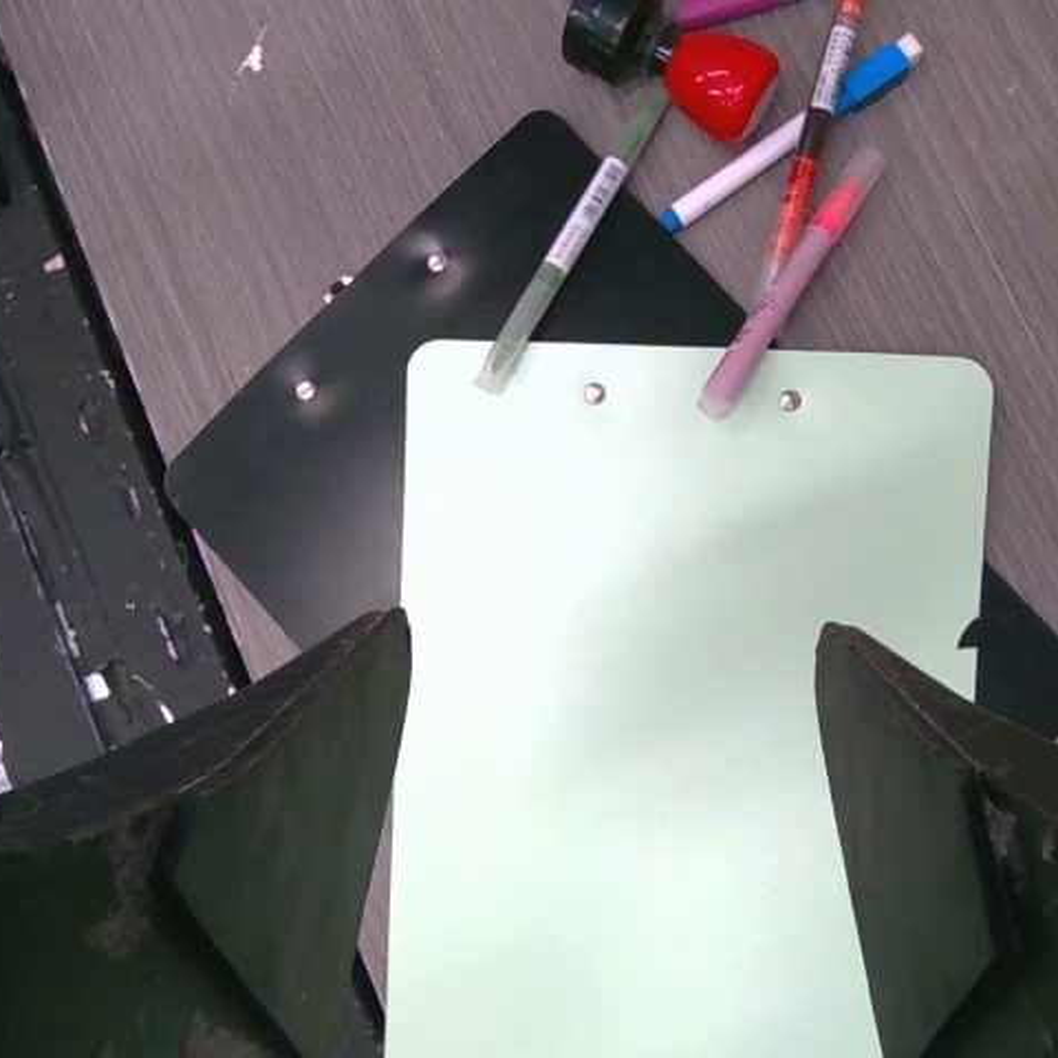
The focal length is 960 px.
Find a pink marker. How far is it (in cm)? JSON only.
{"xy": [862, 170], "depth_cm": 35.2}
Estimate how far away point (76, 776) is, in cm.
8.6
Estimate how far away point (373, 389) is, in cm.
37.4
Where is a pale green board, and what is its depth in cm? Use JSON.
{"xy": [642, 541], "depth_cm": 36.1}
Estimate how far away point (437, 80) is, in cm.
38.4
